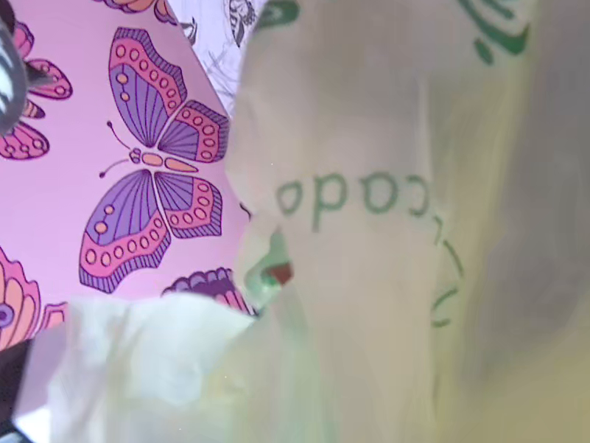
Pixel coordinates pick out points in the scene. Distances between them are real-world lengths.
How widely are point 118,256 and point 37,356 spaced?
1.598 ft

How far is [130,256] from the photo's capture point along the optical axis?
637 millimetres

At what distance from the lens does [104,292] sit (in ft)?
2.049

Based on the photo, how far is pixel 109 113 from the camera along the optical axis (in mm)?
642

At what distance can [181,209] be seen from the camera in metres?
0.666

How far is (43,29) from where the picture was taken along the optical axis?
2.046ft

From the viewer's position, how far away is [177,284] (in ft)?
2.151

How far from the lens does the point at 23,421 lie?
15.3cm

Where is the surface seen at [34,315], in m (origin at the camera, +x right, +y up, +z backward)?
(-0.260, -0.089, -0.596)

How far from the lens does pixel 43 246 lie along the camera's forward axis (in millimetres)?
605

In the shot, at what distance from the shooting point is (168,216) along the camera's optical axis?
0.659m

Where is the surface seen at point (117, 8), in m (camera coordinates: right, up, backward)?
(-0.207, 0.245, -0.658)

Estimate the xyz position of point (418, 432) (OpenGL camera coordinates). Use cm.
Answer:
(2.3, -3.5, -8.8)
